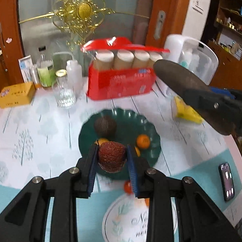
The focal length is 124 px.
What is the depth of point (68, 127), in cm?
38.3
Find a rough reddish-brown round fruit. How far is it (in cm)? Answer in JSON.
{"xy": [111, 158], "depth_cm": 10.7}
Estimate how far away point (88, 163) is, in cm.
9.1
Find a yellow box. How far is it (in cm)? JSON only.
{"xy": [15, 94], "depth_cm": 39.8}
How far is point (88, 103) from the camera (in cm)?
46.4
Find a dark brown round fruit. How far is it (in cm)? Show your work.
Position in the image: (105, 125)
Edge pixels: (93, 125), (116, 128)
Size in the image = √((116 - 93)² + (128 - 125)²) = 23 px
Real size ≈ 6.5 cm
Depth = focal length · real size / size in the image = 124 · 6.5 / 23 = 35.0 cm
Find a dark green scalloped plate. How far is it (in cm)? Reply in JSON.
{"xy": [149, 152], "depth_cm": 33.9}
